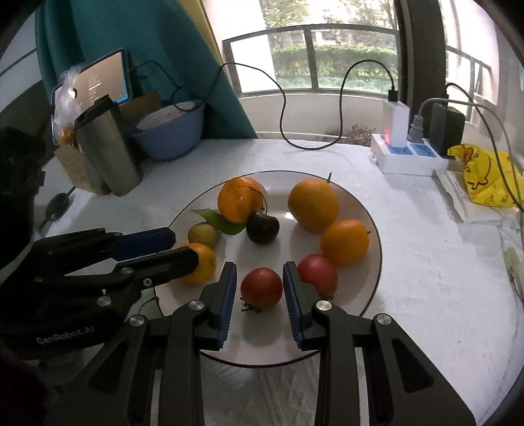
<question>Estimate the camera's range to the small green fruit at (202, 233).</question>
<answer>About 0.164 meters</answer>
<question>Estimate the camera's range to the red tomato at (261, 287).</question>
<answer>About 0.106 meters</answer>
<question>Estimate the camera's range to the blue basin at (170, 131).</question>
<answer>About 0.285 meters</answer>
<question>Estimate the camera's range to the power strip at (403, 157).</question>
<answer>About 0.195 meters</answer>
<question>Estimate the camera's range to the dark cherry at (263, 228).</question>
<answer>About 0.158 meters</answer>
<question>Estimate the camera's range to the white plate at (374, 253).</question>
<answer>About 0.118 meters</answer>
